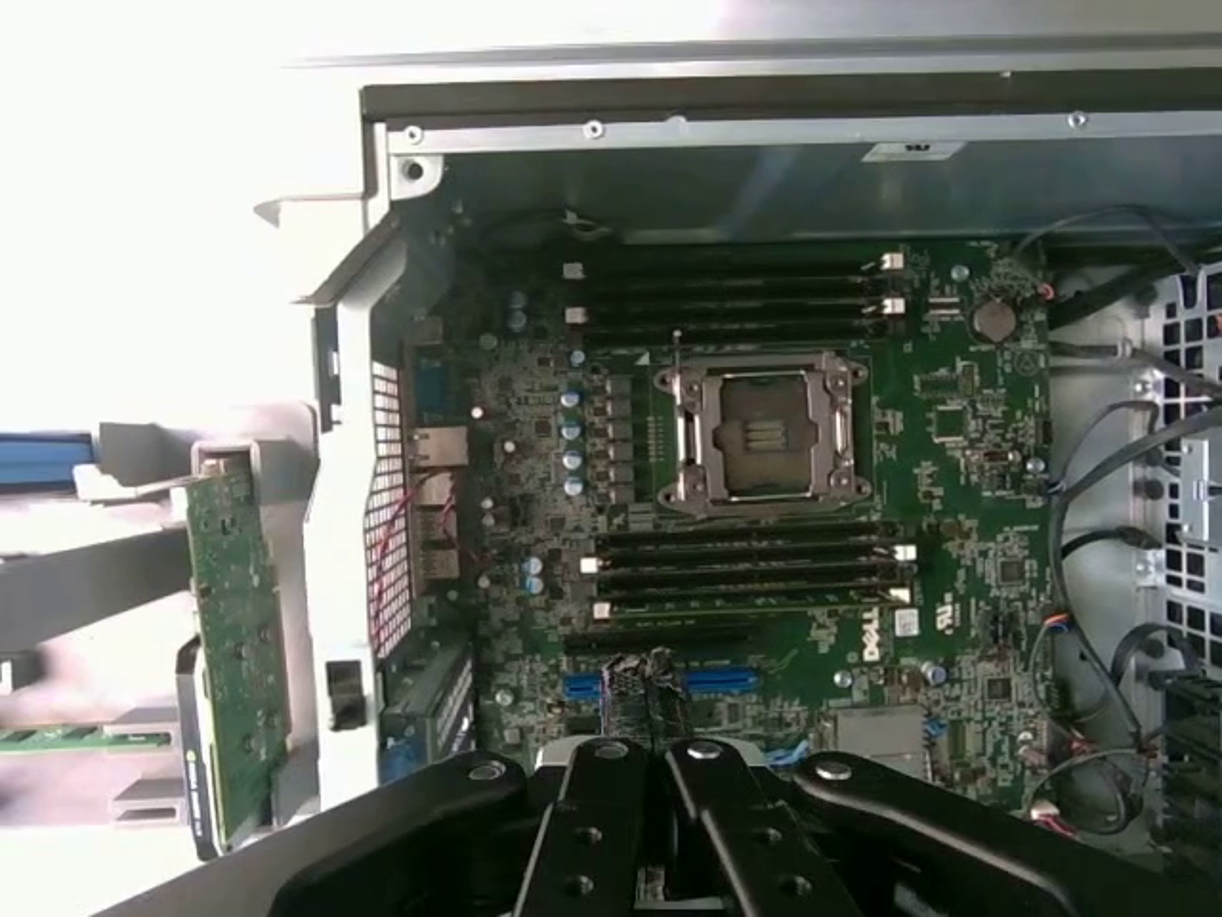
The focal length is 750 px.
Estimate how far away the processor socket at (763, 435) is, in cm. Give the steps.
Real span ≈ 8.3 cm
Edges: (679, 439), (853, 431)
Span in the image = sqrt((853 - 679)^2 + (439 - 431)^2) = 174 px
Distance from the camera = focal length * real span / span in the image = 750 * 8.3 / 174 = 35.8 cm
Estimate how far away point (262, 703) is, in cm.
33.6
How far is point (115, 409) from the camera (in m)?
0.370
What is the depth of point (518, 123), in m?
0.205
